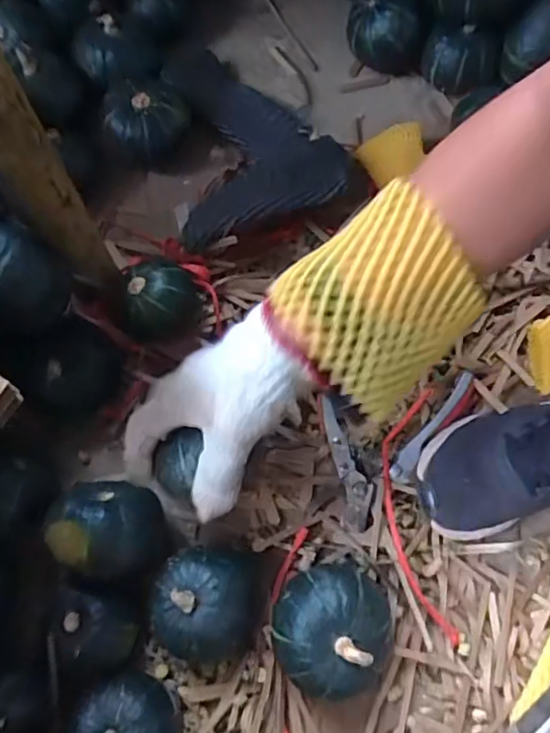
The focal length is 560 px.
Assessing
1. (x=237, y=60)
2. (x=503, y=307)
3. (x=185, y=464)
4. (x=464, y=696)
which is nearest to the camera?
(x=185, y=464)

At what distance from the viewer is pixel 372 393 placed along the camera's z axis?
36.1 centimetres

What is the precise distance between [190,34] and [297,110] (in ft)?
0.452

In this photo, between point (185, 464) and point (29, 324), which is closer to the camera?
point (185, 464)

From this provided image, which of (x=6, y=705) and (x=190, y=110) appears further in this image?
(x=190, y=110)

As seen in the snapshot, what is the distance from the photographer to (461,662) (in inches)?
17.09

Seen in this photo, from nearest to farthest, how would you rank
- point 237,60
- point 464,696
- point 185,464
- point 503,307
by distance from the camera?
point 185,464
point 464,696
point 503,307
point 237,60

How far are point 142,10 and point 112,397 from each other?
408mm

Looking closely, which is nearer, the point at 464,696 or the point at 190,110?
the point at 464,696

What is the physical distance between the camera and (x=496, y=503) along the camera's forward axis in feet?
1.408

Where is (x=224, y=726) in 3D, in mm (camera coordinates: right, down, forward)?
(-38, 268, 412)

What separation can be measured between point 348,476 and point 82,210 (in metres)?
0.309

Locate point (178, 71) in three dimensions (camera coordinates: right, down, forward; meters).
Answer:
(-0.100, -0.306, 0.586)

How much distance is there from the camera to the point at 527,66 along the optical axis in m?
0.560

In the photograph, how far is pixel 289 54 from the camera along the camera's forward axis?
2.094 feet

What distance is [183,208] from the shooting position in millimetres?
558

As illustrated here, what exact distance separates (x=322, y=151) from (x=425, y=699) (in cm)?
47.3

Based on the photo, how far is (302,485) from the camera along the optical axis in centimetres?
48.8

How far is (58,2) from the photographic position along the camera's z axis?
0.579 meters

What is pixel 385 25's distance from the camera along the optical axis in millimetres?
576

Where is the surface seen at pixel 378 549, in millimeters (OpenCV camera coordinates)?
(86, 153, 459)

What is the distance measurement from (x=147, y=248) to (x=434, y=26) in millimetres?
368

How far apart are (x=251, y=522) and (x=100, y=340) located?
0.668ft
